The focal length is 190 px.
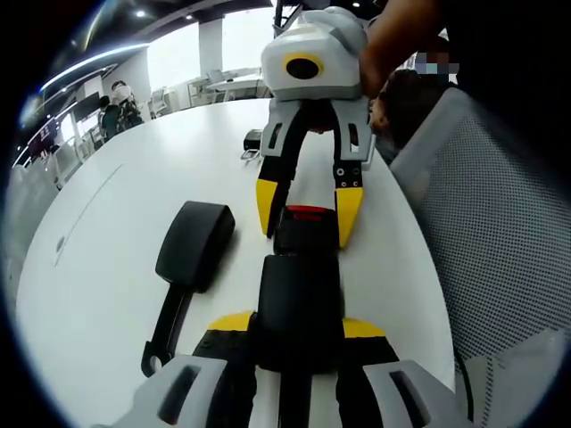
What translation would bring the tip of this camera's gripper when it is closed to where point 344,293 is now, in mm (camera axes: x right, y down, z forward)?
(36, -6, 22)

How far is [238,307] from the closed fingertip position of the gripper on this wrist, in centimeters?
4.6

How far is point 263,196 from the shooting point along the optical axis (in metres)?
0.161

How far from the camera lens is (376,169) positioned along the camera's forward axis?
253 millimetres

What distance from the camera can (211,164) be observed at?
25.1 cm

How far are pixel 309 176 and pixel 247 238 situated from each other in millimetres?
117

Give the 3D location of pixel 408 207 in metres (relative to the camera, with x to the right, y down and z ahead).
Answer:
(0.144, -0.025, 0.206)

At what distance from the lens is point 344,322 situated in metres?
0.096

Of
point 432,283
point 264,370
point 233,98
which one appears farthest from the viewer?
point 233,98

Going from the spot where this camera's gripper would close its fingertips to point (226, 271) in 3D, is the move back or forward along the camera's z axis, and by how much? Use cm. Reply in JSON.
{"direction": "forward", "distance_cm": 3.0}

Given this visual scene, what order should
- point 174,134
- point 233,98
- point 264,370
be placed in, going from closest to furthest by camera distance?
point 264,370 < point 174,134 < point 233,98

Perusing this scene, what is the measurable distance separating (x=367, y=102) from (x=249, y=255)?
0.170m

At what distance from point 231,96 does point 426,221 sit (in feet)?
7.447

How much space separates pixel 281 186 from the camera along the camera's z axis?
16.3cm

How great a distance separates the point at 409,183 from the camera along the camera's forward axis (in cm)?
23.4

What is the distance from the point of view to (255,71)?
3.001 m

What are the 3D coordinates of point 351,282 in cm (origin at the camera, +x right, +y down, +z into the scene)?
(4.7, 4.5, 14.4)

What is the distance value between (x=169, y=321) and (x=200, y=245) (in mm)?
66

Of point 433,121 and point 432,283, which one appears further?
point 433,121

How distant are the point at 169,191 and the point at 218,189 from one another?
7.7cm

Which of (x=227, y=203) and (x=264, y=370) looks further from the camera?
(x=227, y=203)

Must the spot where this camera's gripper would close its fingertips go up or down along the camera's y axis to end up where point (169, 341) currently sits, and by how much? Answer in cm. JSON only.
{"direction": "down", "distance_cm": 2.6}

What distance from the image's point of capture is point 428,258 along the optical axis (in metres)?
0.159

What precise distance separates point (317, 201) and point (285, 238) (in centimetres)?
7.6

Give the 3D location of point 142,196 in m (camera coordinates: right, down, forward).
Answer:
(-0.219, -0.044, 0.206)

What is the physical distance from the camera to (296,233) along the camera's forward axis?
5.65 inches

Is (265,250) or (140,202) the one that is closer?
(265,250)
